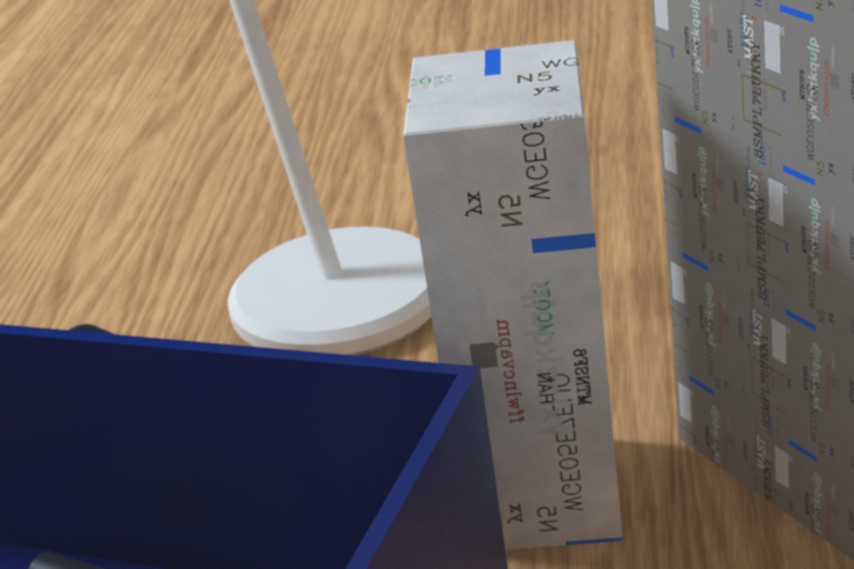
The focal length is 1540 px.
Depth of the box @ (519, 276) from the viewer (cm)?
Approx. 58.4 centimeters.
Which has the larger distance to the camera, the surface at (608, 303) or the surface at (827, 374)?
The surface at (608, 303).
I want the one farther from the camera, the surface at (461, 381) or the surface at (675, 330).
The surface at (675, 330).
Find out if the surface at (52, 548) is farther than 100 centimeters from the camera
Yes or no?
No.
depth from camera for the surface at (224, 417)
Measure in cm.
Approx. 60.8 centimeters.
